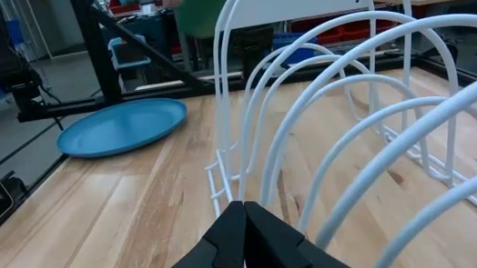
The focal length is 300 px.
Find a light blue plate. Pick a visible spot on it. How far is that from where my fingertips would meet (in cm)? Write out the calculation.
Where the fingertips would meet: at (245, 210), depth ≈ 10.9 cm
Light blue plate: at (130, 124), depth ≈ 62.2 cm
Forward = object depth - fingertip depth = 62.2 - 10.9 = 51.3 cm
Right of the fingertips ≈ -19.2 cm
Down from the fingertips ≈ -9.6 cm
Distance = sqrt(forward^2 + right^2 + down^2) = sqrt(51.3^2 + (-19.2)^2 + (-9.6)^2) = 55.6 cm
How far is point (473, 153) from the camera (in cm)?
35.9
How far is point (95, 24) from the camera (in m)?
0.665
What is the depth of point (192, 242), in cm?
30.4
